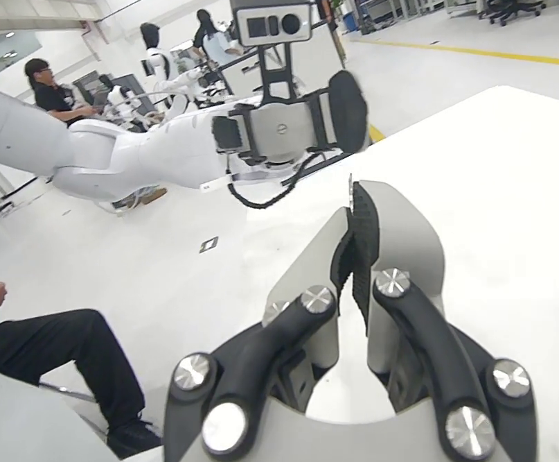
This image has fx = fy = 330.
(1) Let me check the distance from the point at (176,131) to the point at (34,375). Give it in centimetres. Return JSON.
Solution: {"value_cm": 107.9}
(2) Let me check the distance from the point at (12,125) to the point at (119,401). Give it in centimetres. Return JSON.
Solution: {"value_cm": 115.8}
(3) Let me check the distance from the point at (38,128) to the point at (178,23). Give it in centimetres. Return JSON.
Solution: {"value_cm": 724.6}
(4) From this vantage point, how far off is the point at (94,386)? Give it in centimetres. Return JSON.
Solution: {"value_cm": 127.8}
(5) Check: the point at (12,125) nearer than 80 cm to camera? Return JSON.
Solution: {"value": true}
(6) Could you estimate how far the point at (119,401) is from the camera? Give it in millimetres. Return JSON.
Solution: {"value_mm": 1304}
